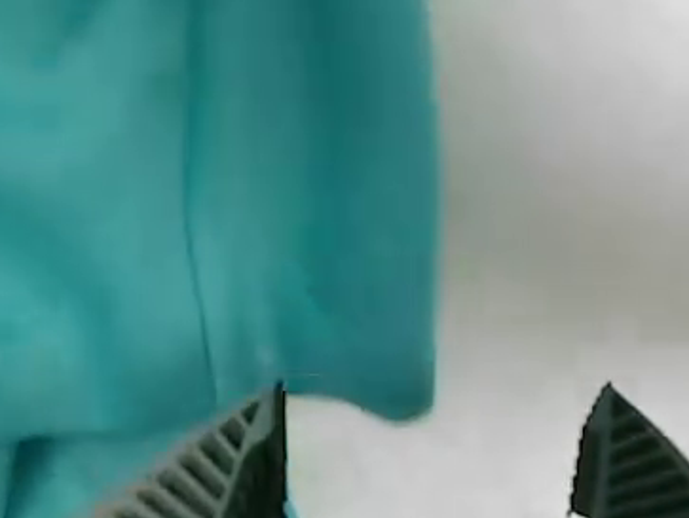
| dist the teal shirt located at (69, 122) to the point at (566, 450) (mm) | 129 |
| dist the point at (397, 350) to the point at (236, 503) (mm) | 81 |
| dist the point at (591, 399) to the point at (316, 103) (mm) | 90 |
| dist the point at (156, 61) to the point at (549, 446) (mm) | 120 |
| the teal shirt located at (69, 122) z distance from camera (mm) | 159 |
| farthest of the point at (236, 503) and the point at (549, 446) | point at (549, 446) |
